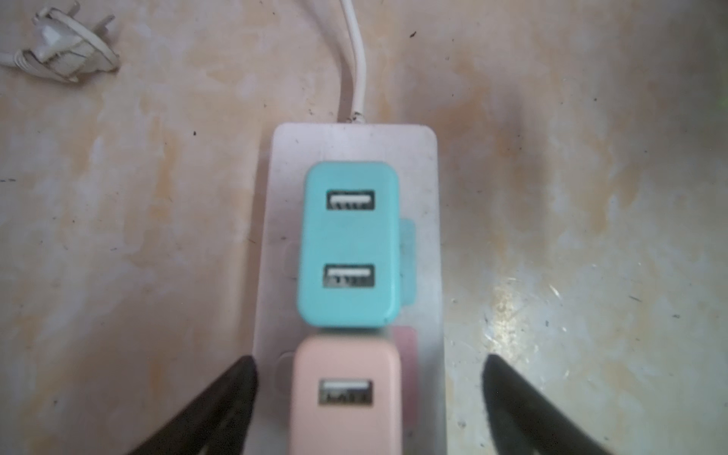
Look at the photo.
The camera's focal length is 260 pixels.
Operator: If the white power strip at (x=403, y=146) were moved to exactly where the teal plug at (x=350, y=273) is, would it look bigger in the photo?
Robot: Yes
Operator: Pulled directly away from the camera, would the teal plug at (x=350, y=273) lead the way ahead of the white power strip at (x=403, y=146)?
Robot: No
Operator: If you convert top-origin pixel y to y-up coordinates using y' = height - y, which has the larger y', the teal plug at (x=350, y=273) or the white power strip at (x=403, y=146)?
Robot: The white power strip
